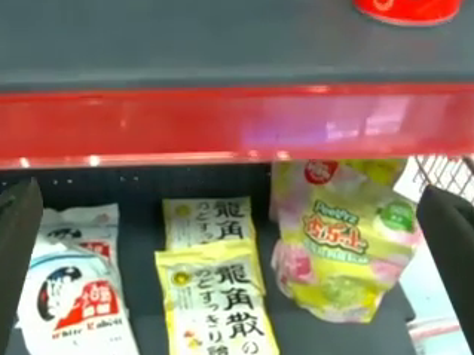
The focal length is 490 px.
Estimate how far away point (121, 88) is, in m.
0.252
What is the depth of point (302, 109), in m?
0.255
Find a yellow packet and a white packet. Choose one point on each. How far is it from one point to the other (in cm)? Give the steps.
Yellow packet: at (222, 340), depth ≈ 55.1 cm
White packet: at (73, 314), depth ≈ 54.4 cm
Gap across the image ≈ 16.9 cm
Depth gap = 55.1 - 54.4 = 0.7 cm
Distance = sqrt(gap across the image^2 + depth gap^2) = sqrt(16.9^2 + 0.7^2) = 16.9 cm
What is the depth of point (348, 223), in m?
0.510
